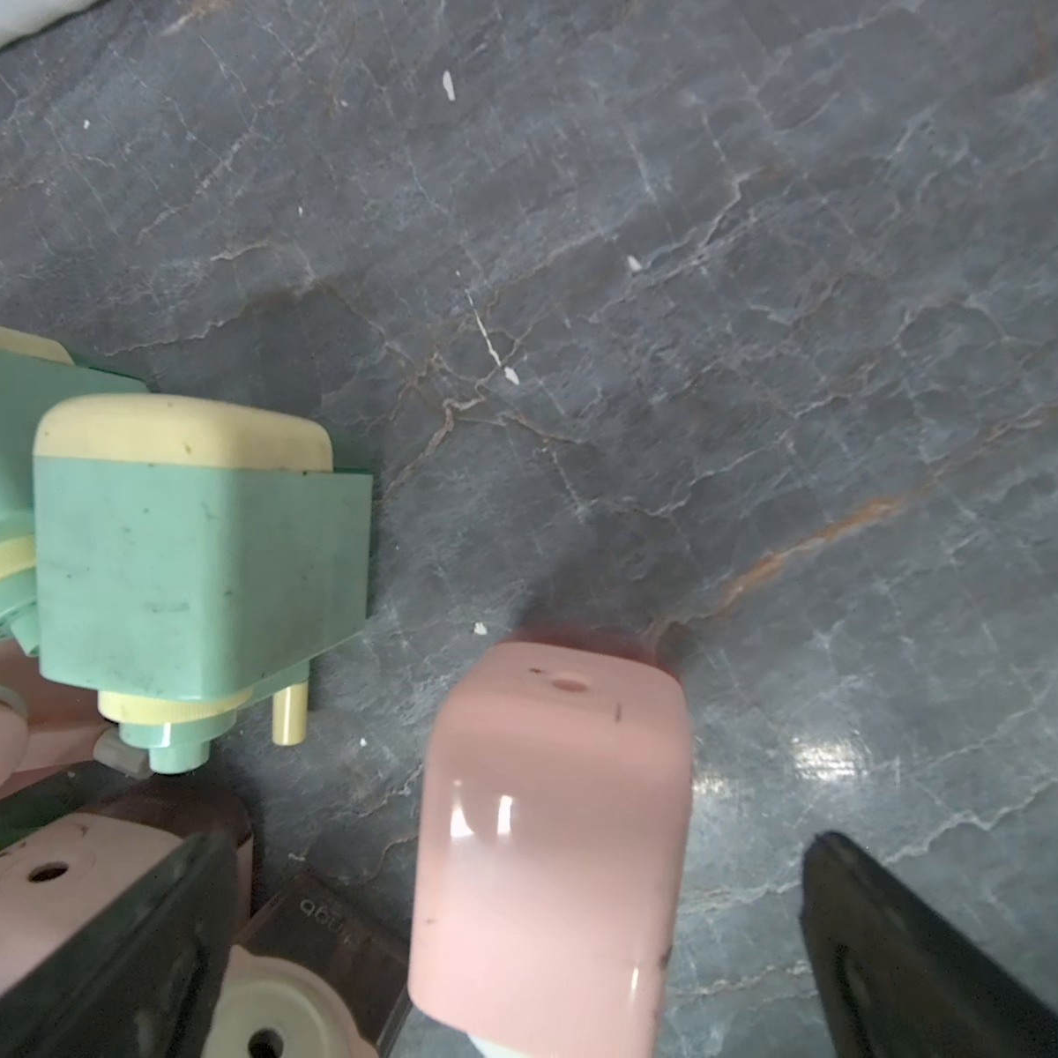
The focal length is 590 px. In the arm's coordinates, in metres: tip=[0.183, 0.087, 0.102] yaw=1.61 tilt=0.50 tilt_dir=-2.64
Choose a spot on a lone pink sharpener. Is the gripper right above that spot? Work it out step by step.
Lone pink sharpener: at (552, 824)
Where the gripper would land: (540, 813)
Error right in the image ≈ 0.002 m
Error up in the image ≈ -0.002 m
Image right, in the arm's axes = (cos(yaw), sin(yaw)) = (cos(1.61), sin(1.61)) = (-0.039, 0.999)
Image up, in the arm's axes = (-sin(yaw), cos(yaw)) = (-0.999, -0.039)
Move = error right × image right + error up × image up = 0.002 × (-0.039, 0.999) + (-0.002) × (-0.999, -0.039) = (0.002, 0.002) m
New position = tip + move = (0.183, 0.087) + (0.002, 0.002) = (0.185, 0.089) m
Length of the move = √(0.002² + 0.002²) = 0.003 m
Lined up (within 0.02 m)? 0.003 < 0.02, so yes
